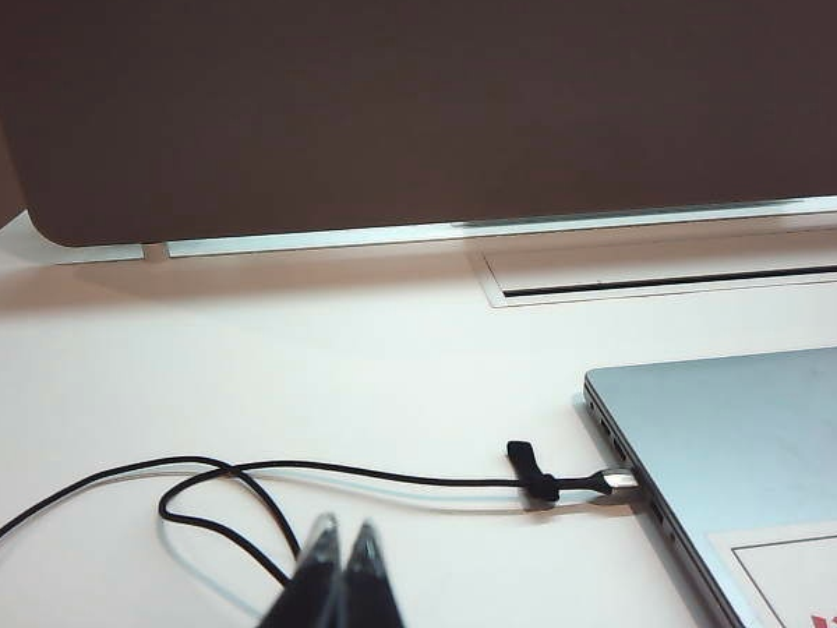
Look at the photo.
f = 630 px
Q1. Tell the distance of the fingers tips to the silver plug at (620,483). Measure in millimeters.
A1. about 251 millimeters

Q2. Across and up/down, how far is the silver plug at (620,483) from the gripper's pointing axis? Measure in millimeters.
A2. right 112 millimeters, down 153 millimeters

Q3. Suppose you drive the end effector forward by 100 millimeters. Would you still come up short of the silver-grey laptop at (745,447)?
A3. yes

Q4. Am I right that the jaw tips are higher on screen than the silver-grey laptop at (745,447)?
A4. no

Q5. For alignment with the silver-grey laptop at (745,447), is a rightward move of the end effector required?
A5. yes

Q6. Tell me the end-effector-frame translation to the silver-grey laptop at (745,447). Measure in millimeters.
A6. right 178 millimeters, down 144 millimeters, forward 181 millimeters

